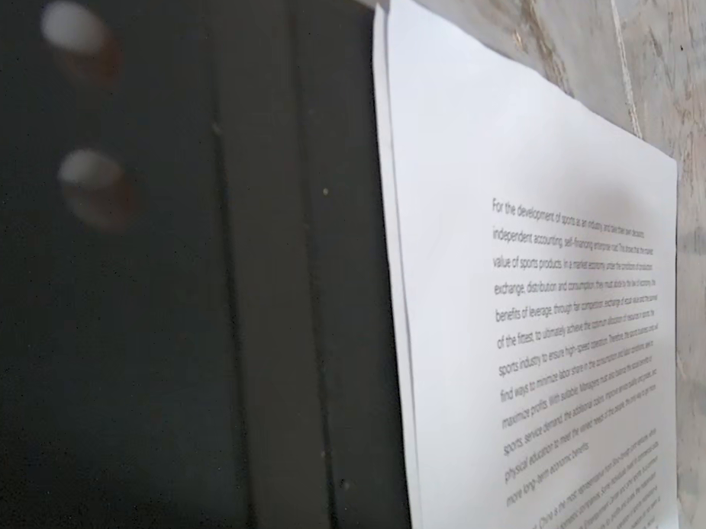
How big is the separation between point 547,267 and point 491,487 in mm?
65

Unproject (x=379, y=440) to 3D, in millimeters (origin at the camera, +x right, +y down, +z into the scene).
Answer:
(5, 31, 93)

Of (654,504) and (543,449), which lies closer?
(543,449)

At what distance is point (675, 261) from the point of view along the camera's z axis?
0.289m

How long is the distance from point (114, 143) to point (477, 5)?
0.107 m

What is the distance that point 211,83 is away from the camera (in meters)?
0.078

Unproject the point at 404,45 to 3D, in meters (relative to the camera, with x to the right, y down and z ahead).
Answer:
(0.011, -0.040, 0.111)

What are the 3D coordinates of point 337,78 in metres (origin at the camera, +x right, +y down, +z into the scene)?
(-0.002, -0.030, 0.097)

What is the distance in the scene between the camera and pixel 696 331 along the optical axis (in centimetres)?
33.0

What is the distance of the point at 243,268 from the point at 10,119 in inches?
1.18

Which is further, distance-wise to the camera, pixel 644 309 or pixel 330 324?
pixel 644 309

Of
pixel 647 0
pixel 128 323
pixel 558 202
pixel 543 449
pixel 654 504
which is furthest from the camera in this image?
pixel 647 0

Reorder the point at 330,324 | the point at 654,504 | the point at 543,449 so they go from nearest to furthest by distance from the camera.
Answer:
the point at 330,324
the point at 543,449
the point at 654,504

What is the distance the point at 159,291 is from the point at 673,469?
28.9 centimetres

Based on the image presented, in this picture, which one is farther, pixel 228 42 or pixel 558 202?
pixel 558 202

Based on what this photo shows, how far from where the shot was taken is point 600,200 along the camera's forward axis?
0.190 m

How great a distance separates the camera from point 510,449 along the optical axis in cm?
12.6

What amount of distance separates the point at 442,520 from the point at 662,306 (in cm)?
20.9

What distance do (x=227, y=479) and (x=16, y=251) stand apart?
36mm

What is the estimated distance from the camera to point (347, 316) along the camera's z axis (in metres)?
0.091

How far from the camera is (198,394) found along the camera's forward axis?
70mm

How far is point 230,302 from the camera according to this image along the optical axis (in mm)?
75

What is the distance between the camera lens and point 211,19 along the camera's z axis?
0.079 m
